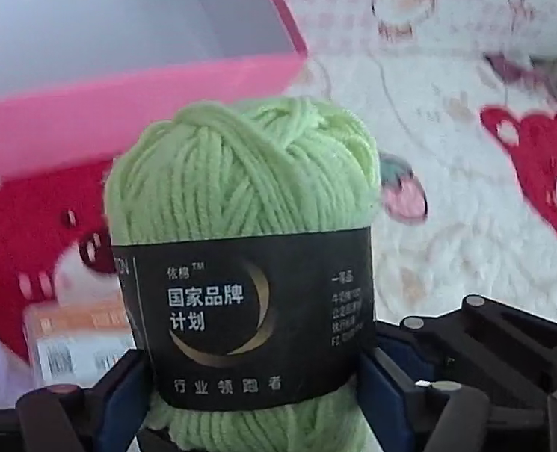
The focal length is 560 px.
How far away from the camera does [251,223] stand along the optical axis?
0.13 meters

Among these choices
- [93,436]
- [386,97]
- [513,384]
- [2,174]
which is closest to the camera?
[93,436]

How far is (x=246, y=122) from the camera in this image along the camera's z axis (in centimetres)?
12.5

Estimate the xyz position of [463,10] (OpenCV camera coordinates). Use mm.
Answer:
(232, -269, 633)

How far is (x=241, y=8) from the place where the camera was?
18.57 inches

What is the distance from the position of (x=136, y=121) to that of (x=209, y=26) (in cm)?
17.6

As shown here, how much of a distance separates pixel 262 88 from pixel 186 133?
31.7cm

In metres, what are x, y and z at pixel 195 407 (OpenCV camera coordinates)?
(-0.020, 0.044, 0.129)

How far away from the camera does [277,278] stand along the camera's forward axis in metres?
0.13

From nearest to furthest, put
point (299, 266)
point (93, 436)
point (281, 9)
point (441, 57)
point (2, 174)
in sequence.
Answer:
point (93, 436), point (299, 266), point (2, 174), point (281, 9), point (441, 57)

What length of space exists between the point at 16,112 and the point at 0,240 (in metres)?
0.11

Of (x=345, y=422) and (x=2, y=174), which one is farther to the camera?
(x=2, y=174)

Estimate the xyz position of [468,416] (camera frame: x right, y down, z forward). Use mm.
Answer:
(33, 33, 88)

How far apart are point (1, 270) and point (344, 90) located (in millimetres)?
374

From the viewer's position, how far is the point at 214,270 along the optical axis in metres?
0.12

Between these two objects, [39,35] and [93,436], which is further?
[39,35]

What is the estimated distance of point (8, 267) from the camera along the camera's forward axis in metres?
0.36

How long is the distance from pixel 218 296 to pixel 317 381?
3.2 cm

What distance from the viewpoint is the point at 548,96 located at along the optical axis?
721 millimetres

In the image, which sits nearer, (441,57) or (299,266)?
(299,266)

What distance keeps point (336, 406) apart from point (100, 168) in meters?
0.34

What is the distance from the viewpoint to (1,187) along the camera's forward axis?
383 millimetres

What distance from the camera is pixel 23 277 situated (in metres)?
0.36
